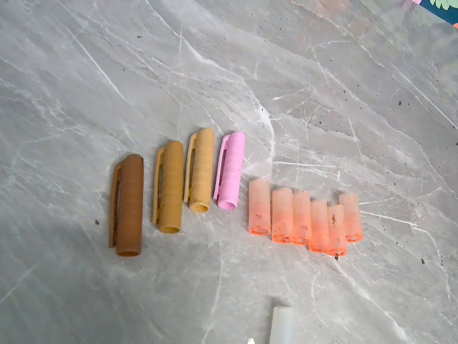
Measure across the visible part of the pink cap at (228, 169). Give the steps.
Actual span ≈ 5.6 cm
Edge pixels: (224, 209), (233, 132)
Span in the image = √((233 - 224)² + (209 - 132)²) = 78 px
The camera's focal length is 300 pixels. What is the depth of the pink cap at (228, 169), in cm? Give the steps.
Distance = focal length × actual span / span in the image = 300 × 5.6 / 78 = 21.5 cm
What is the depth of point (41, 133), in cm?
17.4
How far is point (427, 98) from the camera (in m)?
0.39
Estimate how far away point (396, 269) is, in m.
0.26
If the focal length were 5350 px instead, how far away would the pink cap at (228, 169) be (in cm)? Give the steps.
Distance = focal length × actual span / span in the image = 5350 × 5.6 / 78 = 384.1 cm
